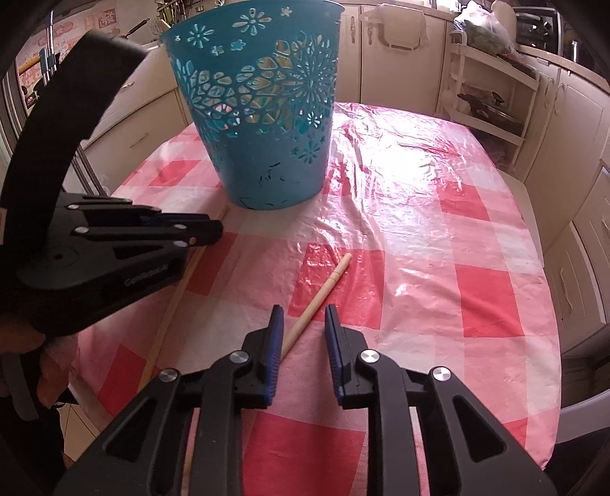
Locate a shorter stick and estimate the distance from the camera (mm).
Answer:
[320, 298], 136 mm

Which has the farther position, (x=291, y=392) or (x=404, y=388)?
(x=291, y=392)

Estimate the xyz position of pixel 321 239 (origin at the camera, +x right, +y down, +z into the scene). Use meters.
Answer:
(0.012, -0.011, 0.167)

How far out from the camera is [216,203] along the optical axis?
0.665ft

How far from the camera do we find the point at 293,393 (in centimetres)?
10.4

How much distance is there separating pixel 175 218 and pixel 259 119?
8.4 cm

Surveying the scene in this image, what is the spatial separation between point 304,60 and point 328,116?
0.053 meters

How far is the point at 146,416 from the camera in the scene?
0.047 meters

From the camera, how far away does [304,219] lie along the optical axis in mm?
181

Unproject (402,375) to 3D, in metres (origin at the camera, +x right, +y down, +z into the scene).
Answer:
(0.033, 0.041, 0.068)

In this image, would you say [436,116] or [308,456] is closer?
[308,456]

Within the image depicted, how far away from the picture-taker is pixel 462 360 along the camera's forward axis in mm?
102

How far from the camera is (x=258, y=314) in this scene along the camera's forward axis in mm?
134

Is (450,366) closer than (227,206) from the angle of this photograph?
Yes

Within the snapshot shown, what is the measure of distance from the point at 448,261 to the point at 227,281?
0.155 m

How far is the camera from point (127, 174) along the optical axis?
949 millimetres

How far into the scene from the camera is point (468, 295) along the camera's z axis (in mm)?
127

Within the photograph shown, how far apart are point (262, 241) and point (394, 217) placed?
0.346 feet
